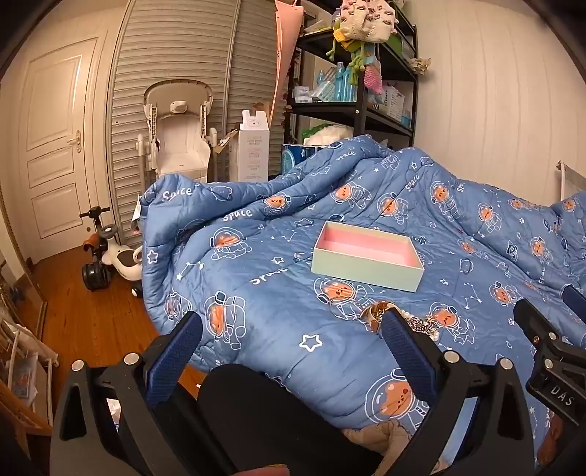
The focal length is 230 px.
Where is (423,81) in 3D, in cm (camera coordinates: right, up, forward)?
(96.1, 120.8, 109.3)

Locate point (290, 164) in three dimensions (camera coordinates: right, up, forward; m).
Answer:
(-0.006, 0.329, 0.859)

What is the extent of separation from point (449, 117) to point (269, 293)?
5.401ft

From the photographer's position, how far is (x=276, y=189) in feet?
2.061

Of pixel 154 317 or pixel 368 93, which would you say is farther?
pixel 368 93

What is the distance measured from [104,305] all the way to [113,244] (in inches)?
18.45

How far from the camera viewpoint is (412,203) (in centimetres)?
62.2

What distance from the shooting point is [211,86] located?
127.2cm

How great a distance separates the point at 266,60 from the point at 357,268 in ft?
6.600

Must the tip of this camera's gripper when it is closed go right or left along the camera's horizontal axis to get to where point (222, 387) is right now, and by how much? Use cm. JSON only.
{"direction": "left", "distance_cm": 8.8}

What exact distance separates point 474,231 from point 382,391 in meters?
0.654

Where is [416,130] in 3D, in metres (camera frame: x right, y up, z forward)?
(0.911, 0.850, 1.307)

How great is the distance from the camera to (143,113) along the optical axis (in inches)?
40.55

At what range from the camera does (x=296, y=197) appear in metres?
0.611

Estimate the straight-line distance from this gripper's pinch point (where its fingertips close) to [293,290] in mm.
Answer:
218

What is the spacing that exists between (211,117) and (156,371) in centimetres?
176.8

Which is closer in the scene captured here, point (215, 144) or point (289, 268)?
point (289, 268)

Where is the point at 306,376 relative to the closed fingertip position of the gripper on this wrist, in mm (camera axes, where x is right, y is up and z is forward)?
(17, -113, 96)

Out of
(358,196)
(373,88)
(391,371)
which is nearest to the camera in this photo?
(391,371)

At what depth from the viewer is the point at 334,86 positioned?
0.924 metres

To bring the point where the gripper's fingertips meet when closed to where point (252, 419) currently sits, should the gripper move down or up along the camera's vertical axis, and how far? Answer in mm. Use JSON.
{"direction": "down", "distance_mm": 148}

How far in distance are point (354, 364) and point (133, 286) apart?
130.8cm

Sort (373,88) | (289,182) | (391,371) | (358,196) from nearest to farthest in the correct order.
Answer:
(391,371), (358,196), (289,182), (373,88)

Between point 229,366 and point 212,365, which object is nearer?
point 229,366

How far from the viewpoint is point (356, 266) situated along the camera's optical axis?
0.373 m

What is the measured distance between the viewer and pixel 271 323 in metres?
0.280

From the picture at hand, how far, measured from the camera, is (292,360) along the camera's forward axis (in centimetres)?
24.2
